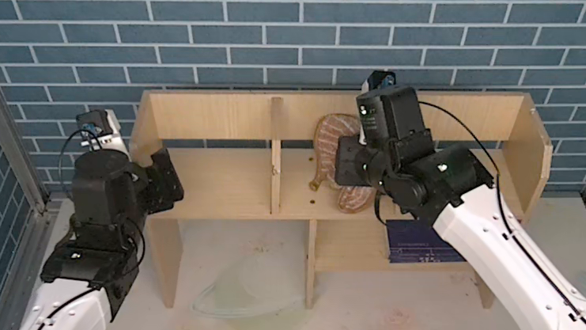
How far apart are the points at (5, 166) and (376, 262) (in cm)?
75.2
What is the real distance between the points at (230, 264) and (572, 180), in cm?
75.1
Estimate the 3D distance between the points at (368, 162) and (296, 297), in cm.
40.8
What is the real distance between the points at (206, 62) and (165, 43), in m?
0.08
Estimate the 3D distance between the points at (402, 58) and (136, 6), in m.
0.46
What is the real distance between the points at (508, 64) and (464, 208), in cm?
55.7
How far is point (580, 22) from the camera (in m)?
0.97
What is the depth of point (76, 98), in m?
1.07
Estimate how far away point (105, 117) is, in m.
0.70
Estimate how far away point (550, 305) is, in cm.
54.1
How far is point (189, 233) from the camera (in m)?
1.16
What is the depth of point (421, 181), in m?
0.60
